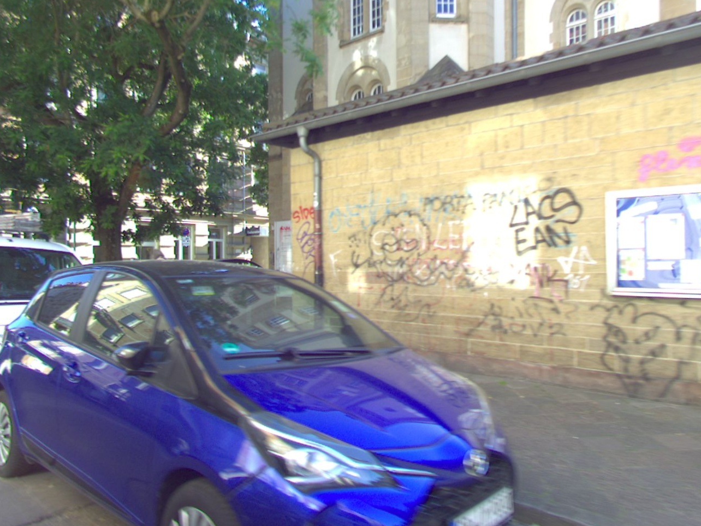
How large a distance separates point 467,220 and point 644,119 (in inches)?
85.3

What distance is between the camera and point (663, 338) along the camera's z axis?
17.0 ft

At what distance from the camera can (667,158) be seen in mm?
5164

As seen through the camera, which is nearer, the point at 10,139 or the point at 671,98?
the point at 671,98

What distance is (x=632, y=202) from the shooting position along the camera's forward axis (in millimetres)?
5377

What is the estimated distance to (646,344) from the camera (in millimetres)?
5322

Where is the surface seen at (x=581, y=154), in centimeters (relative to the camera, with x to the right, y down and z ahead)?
(244, -112, 571)

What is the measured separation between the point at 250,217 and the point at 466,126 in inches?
1129

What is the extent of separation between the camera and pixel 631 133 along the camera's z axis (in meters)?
5.38

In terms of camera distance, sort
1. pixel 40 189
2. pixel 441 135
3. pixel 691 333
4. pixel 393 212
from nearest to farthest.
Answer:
1. pixel 691 333
2. pixel 441 135
3. pixel 393 212
4. pixel 40 189

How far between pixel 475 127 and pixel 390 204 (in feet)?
5.07

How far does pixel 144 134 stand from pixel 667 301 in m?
9.27

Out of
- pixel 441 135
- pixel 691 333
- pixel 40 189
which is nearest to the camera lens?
pixel 691 333

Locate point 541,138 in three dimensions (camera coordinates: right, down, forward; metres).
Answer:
(2.13, -1.34, 6.00)

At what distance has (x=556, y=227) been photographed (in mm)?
5927

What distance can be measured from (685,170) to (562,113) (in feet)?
4.47

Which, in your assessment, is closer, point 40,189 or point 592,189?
point 592,189

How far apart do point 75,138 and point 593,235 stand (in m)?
9.94

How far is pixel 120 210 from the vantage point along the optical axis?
1364 centimetres

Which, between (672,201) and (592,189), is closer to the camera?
(672,201)

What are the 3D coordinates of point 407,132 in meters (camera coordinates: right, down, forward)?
(0.76, -1.70, 7.21)

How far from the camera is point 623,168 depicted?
539 cm

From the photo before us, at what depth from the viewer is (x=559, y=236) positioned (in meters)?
5.87
